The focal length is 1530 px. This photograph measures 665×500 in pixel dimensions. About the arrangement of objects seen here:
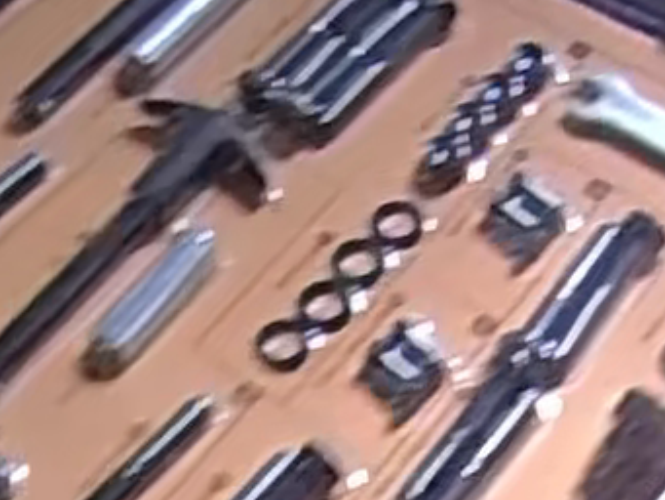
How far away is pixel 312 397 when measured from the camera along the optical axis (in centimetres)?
49.8

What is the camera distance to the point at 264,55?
57.5 cm

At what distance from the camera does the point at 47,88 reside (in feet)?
1.87

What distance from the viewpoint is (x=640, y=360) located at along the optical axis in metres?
0.50

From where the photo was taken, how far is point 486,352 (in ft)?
1.65

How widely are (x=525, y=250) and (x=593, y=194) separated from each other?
37 millimetres

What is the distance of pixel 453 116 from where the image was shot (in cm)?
54.6

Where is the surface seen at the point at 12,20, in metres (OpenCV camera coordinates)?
(-0.124, -0.088, 0.593)

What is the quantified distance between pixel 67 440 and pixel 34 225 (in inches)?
3.33

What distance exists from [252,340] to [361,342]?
3.7 centimetres

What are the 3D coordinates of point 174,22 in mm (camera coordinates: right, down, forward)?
(-60, -86, 583)

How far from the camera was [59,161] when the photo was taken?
554 millimetres

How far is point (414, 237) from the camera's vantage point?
535 mm

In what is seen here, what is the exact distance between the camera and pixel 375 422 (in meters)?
0.49

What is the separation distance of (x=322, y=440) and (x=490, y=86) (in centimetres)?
15.1

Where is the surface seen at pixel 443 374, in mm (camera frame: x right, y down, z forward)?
(36, 40, 496)

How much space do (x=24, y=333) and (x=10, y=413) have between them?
2.8 centimetres
